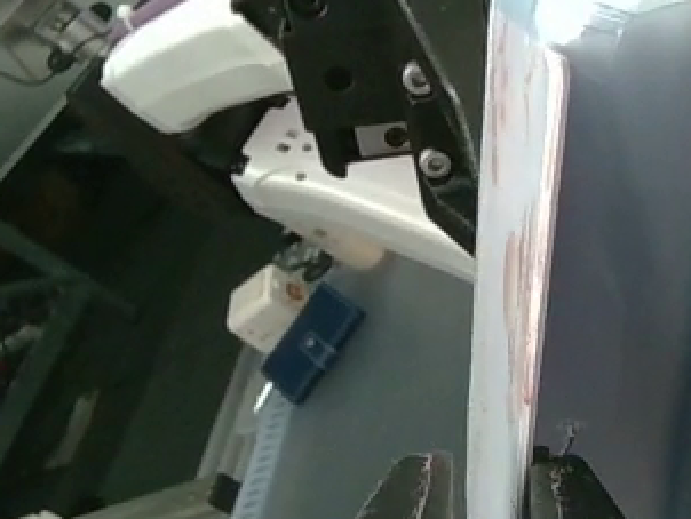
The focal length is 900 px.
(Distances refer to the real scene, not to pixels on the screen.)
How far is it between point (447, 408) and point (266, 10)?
0.424 m

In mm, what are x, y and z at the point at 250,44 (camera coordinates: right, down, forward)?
(-39, -90, 379)

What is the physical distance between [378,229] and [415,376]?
0.901ft

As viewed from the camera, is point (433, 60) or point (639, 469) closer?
point (639, 469)

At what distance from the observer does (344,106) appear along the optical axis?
0.210 m

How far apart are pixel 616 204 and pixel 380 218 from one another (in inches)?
15.71

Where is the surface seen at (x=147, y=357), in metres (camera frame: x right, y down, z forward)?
(-0.721, 0.358, 3.546)

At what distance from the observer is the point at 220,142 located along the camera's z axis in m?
0.531

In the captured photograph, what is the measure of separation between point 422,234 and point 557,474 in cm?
39.3

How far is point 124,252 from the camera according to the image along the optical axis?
14.125ft

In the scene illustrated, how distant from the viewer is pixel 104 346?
3848 mm

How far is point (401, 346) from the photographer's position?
2.571ft

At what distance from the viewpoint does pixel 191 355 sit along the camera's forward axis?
3.248 metres

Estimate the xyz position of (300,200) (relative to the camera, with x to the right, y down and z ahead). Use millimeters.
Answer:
(-24, -34, 515)

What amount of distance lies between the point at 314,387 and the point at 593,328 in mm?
767

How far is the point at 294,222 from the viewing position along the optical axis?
1.808 feet

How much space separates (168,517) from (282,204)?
18.10 inches

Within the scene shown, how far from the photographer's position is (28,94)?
0.917m

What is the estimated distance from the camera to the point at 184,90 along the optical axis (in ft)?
1.489
